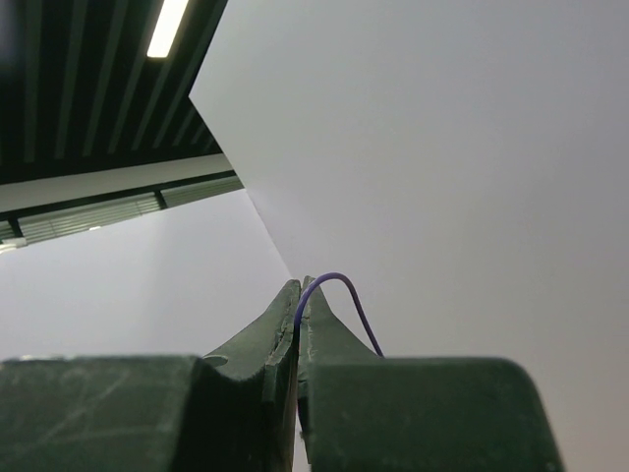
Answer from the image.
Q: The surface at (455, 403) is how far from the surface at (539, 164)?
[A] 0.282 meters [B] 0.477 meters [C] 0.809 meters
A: B
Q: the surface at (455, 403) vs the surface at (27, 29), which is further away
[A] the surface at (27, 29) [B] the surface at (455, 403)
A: A
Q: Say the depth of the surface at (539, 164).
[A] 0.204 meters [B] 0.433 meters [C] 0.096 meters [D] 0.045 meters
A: B
